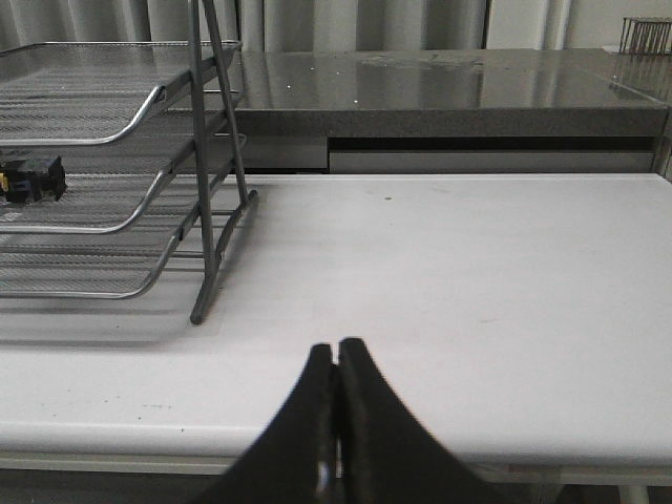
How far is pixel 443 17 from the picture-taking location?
124.9 cm

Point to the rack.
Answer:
[106, 189]

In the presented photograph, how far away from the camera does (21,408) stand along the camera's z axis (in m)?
0.358

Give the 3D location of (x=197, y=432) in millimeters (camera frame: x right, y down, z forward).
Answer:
(-88, 126, 341)

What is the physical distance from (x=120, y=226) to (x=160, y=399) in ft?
0.410

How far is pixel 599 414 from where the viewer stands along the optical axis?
346mm

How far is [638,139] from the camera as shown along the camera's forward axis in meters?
0.719

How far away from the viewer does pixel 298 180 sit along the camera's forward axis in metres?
0.732

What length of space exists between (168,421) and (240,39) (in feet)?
3.695

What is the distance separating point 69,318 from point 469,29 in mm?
1114

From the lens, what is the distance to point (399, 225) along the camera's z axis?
23.86 inches

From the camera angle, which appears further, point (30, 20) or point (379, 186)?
point (30, 20)

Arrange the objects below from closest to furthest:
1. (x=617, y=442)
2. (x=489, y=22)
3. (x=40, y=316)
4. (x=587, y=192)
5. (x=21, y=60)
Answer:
(x=617, y=442)
(x=40, y=316)
(x=21, y=60)
(x=587, y=192)
(x=489, y=22)

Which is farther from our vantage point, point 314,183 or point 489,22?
point 489,22

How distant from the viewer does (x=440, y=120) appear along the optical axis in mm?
710

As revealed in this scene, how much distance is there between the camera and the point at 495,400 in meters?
0.358

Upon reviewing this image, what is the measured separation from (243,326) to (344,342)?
0.339 m

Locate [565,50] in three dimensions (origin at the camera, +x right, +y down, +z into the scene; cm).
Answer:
(53.6, -43.5, 120.3)
